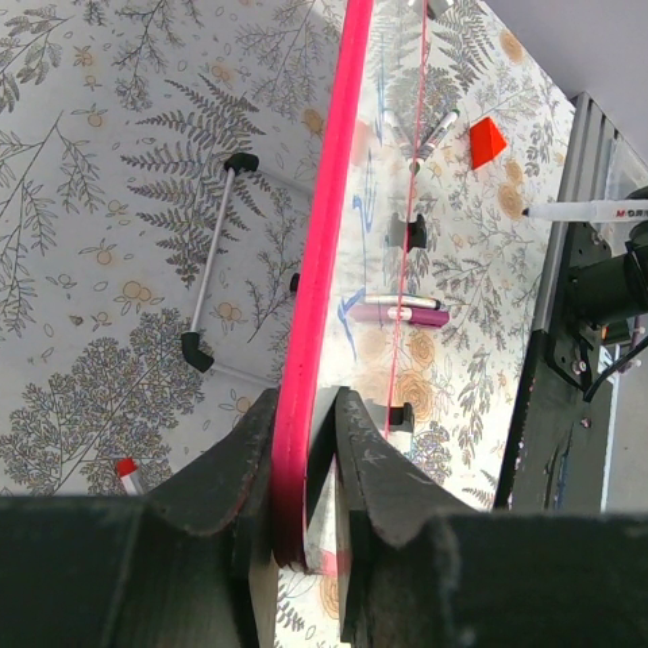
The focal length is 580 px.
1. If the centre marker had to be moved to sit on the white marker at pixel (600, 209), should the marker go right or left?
right
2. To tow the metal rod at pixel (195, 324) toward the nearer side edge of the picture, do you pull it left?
yes
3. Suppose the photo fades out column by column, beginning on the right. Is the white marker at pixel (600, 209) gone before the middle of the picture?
yes
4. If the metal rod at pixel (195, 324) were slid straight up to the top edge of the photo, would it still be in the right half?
no
